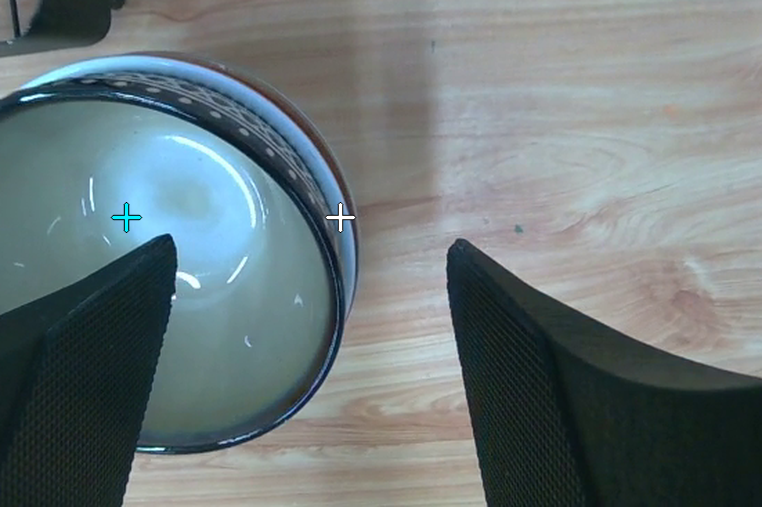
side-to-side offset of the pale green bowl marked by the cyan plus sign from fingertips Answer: 0.061 m left
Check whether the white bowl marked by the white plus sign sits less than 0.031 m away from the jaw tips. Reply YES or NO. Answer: YES
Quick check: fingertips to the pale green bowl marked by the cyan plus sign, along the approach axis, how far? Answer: Approx. 0.032 m
